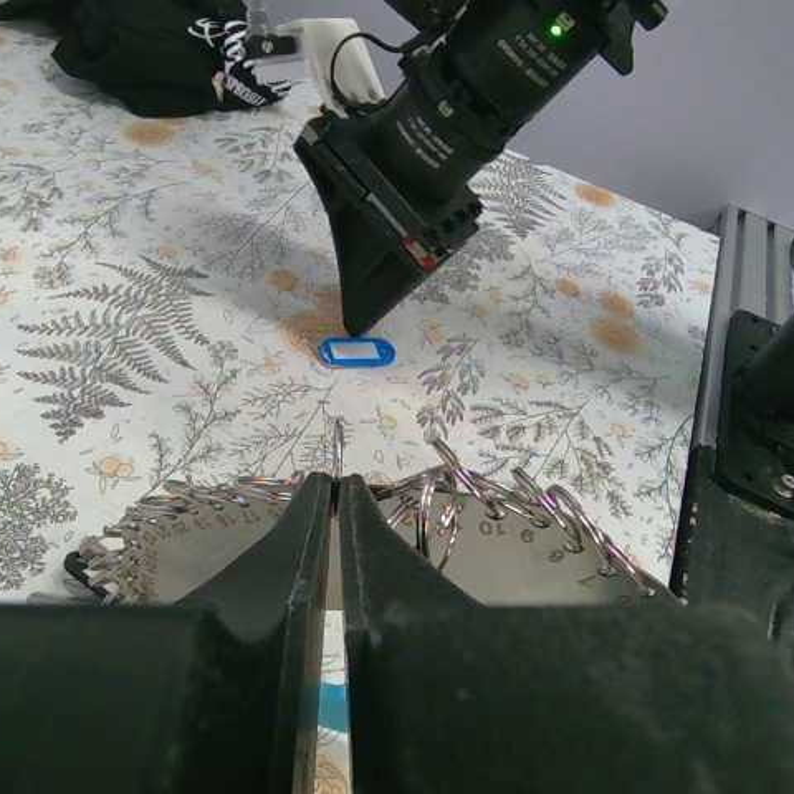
Prompt: How far must the end effector move forward until its tips are level with the blue-tagged key at [364, 351], in millimeters?
Response: 195 mm.

Prompt: Where's the blue-tagged key at [364, 351] relative to the claw, left or right?
Response: Right.

